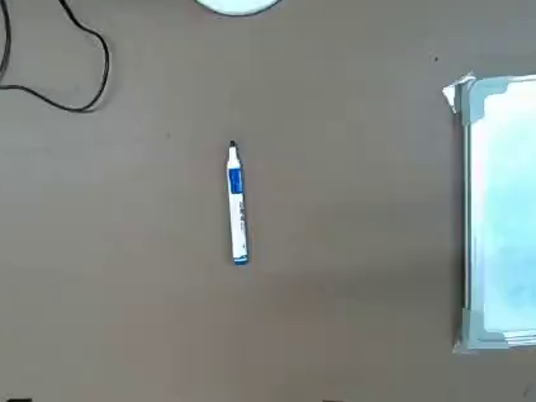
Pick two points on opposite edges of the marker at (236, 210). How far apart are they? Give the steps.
Actual size ~ 13.6 cm
Edges: (232, 141), (240, 264)
Apparent size = sqrt((240 - 232)**2 + (264 - 141)**2) = 123 px
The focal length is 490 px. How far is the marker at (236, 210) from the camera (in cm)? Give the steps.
Distance from the camera = focal length * actual size / apparent size = 490 * 13.6 / 123 = 54.2 cm
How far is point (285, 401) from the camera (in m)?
0.586
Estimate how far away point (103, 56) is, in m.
0.538
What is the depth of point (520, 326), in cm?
55.0
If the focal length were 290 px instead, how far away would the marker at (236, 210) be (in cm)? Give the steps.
Distance from the camera = focal length * actual size / apparent size = 290 * 13.6 / 123 = 32.1 cm
